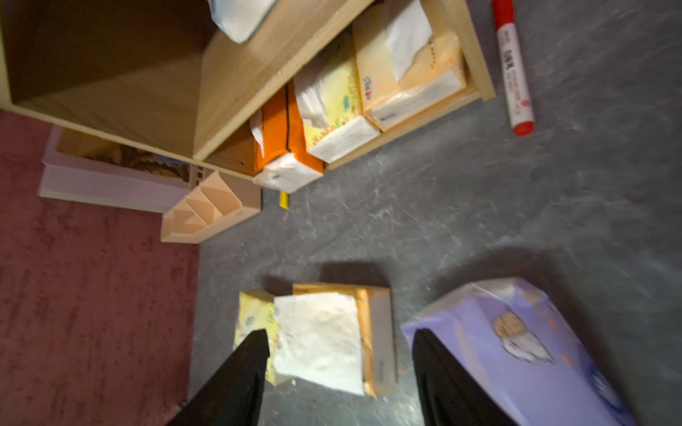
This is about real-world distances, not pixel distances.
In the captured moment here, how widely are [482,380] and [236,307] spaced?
0.471m

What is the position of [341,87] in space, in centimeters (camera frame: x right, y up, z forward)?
(0.6, 13.5, 28.5)

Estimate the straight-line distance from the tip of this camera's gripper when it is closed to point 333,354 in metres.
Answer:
0.173

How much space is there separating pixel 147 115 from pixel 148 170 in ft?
0.990

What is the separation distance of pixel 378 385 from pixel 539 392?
137 mm

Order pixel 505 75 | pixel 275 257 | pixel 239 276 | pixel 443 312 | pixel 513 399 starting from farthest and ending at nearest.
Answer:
pixel 239 276
pixel 275 257
pixel 505 75
pixel 443 312
pixel 513 399

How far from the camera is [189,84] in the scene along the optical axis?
327 mm

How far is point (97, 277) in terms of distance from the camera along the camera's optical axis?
565 mm

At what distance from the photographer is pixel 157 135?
285 millimetres

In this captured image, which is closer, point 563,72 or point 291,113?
point 563,72

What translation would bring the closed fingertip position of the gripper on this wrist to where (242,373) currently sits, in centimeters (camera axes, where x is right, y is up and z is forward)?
(-3.0, 0.3, -2.1)

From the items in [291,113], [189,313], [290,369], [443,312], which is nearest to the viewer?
[443,312]

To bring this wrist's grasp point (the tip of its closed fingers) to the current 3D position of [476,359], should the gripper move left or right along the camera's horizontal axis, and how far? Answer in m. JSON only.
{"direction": "right", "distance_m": 0.097}

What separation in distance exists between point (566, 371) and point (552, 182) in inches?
5.44

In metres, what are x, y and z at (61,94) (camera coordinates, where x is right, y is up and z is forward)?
(-0.268, 0.104, 0.232)

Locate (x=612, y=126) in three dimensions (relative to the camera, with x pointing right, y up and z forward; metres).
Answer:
(0.218, 0.061, 0.188)

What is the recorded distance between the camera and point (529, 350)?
153 mm

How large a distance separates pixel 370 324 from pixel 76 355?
0.679 m

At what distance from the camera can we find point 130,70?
27.8 centimetres

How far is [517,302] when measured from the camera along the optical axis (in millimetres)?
171

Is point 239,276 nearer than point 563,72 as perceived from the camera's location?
No

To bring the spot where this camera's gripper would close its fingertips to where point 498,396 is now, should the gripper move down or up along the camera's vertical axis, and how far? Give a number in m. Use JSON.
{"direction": "down", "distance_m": 0.061}

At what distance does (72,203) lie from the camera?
0.563 meters

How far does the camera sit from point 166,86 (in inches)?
11.94

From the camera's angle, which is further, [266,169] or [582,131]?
[266,169]

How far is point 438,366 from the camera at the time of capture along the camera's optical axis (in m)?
0.073

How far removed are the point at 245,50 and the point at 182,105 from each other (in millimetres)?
125
